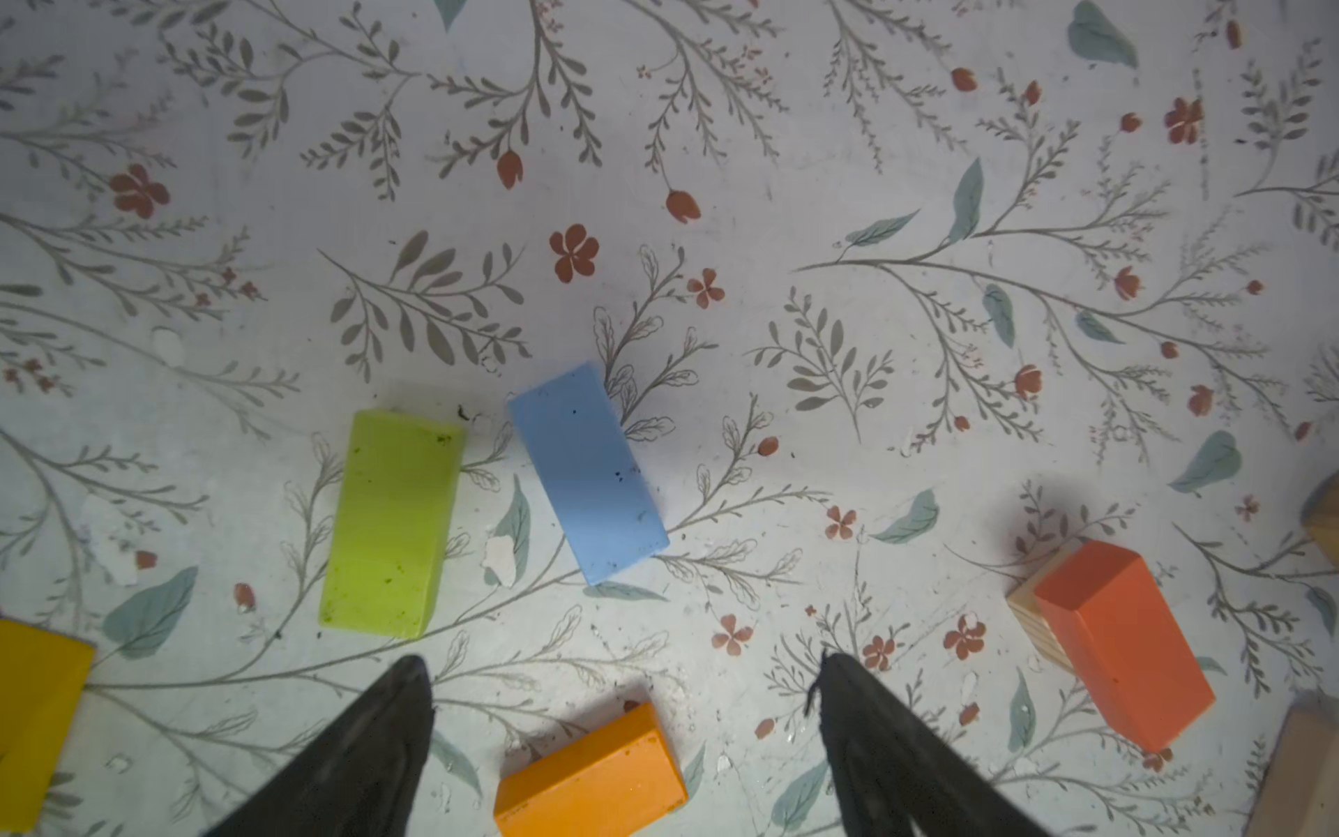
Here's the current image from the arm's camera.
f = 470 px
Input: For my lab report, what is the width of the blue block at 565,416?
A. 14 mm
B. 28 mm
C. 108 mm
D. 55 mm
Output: B
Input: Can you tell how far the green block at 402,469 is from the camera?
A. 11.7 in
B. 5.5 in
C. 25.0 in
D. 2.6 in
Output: B
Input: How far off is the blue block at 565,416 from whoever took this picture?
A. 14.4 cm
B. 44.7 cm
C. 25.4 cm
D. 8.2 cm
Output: A
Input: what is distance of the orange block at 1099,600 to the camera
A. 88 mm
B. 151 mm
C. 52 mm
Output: B
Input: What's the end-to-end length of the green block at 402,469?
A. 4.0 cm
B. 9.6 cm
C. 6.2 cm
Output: C
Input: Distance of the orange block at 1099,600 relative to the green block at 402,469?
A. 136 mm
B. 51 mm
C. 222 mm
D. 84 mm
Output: C
